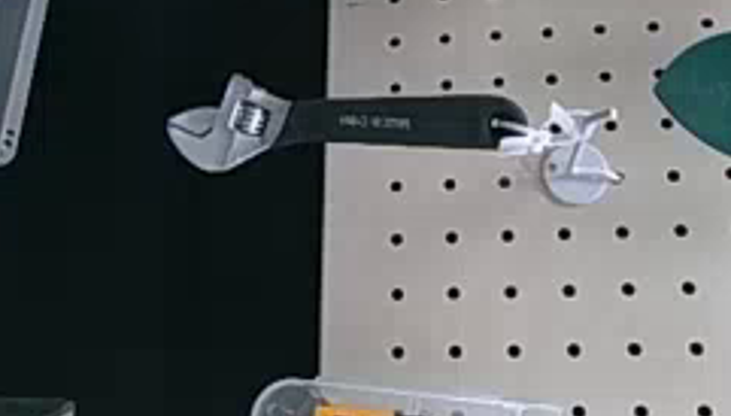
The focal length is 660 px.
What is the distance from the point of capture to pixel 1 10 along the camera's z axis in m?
0.31

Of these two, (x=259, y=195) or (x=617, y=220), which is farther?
(x=259, y=195)

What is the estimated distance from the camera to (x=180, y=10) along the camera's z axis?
73.4cm

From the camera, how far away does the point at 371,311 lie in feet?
1.13

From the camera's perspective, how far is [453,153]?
359 millimetres

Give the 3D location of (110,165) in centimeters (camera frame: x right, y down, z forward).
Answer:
(-28.1, -4.7, 73.1)

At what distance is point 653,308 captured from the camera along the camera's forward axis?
12.80 inches

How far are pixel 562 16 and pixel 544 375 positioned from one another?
0.20m

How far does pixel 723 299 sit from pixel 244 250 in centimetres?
46.8

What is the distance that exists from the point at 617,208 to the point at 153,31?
22.99 inches

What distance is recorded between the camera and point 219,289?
26.78 inches

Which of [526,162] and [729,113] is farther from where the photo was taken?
[526,162]

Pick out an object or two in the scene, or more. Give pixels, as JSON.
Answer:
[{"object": "wrench", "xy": [380, 122]}]

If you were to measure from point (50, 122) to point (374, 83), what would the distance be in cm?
52.8

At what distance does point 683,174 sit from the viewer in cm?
33.8

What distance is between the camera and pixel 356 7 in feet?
1.27

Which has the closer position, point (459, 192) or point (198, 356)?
point (459, 192)

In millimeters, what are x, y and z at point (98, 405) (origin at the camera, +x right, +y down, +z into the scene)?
(-270, 199, 680)
